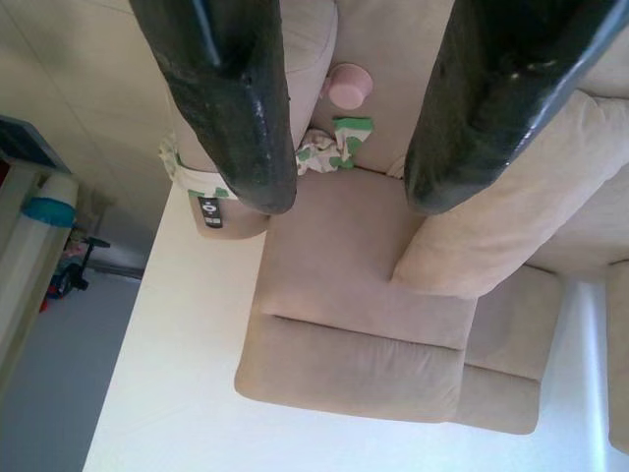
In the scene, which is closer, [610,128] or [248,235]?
[610,128]

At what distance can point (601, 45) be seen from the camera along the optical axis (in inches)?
2.59

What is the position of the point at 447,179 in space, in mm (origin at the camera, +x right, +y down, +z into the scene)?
(28, -14, 85)

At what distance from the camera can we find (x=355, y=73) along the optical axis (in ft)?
2.269

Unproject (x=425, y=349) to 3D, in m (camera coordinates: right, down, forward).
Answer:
(0.282, 0.280, 1.044)

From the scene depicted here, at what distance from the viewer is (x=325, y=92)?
736 mm

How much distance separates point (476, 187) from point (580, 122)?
2.220 feet

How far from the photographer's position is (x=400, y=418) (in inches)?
41.00

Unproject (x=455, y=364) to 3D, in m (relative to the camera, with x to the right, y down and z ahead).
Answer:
(0.367, 0.323, 1.058)

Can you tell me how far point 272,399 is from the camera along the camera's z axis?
985mm

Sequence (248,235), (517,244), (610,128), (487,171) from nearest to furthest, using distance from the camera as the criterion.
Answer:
(487,171)
(610,128)
(517,244)
(248,235)

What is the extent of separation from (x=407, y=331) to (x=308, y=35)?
2.479ft

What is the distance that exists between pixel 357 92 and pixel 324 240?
15.17 inches

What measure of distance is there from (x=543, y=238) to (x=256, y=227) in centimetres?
70.4

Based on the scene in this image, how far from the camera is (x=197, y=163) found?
2.489ft

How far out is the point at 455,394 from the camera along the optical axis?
41.73 inches

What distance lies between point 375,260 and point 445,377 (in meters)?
0.367

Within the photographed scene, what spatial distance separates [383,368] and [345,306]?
7.47 inches

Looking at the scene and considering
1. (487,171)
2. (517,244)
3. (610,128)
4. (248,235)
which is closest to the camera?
(487,171)

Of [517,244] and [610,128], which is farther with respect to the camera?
[517,244]

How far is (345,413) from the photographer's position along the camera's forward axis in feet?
3.357

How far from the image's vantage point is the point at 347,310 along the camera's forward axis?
1004 millimetres
